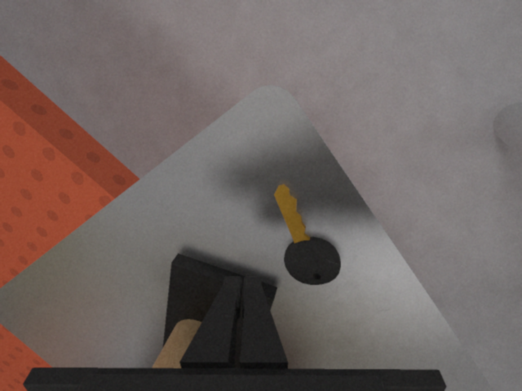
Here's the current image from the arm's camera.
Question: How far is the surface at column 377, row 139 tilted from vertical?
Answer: 90°

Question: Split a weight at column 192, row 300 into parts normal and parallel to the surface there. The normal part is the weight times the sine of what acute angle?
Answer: 90°

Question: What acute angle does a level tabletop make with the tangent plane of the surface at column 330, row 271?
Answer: 0°

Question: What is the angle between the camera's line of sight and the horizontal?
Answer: 59°

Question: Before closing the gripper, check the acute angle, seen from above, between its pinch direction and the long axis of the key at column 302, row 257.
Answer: 77°

